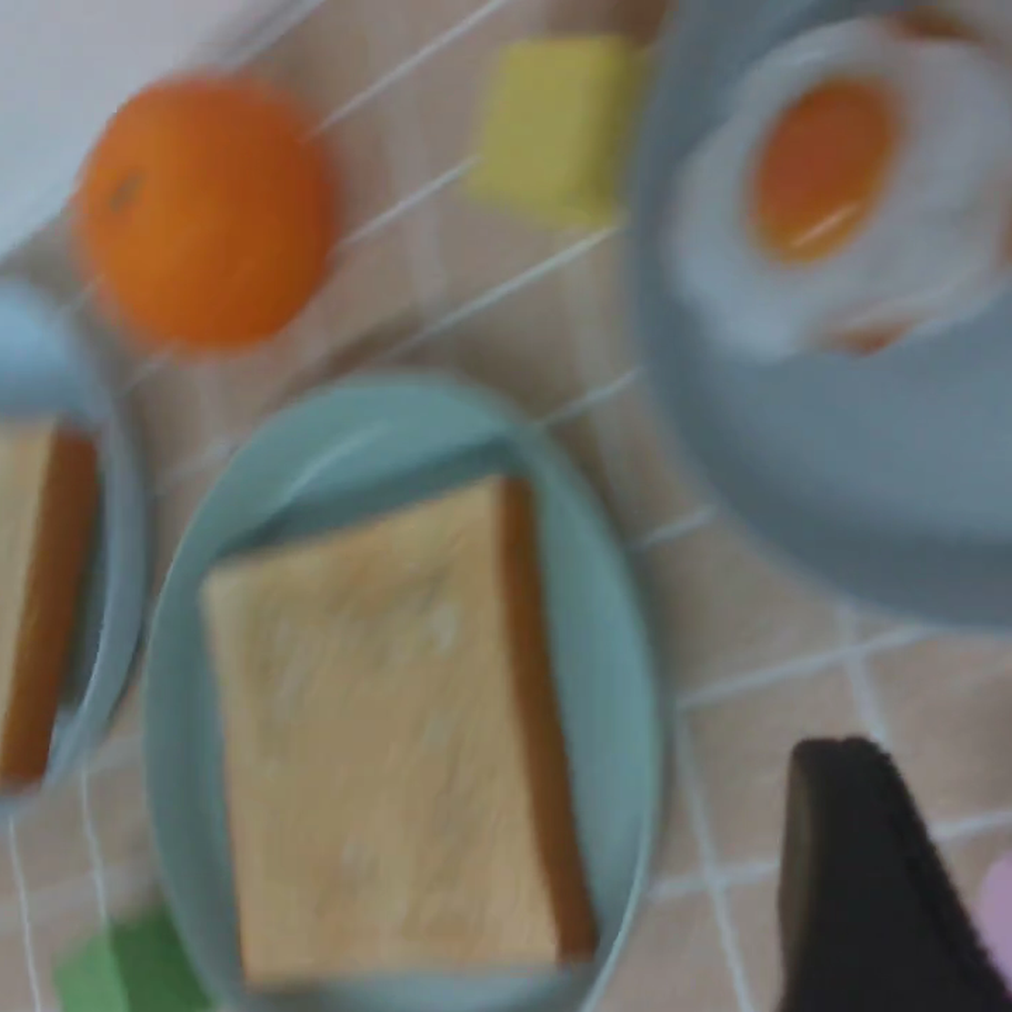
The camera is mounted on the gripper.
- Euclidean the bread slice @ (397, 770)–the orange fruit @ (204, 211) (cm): 16
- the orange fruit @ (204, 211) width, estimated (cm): 8
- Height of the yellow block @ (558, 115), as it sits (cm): 3
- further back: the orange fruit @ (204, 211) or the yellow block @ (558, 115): orange fruit
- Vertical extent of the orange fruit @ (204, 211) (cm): 6
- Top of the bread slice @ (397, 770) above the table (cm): 2
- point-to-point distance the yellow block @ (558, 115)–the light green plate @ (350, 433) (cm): 11
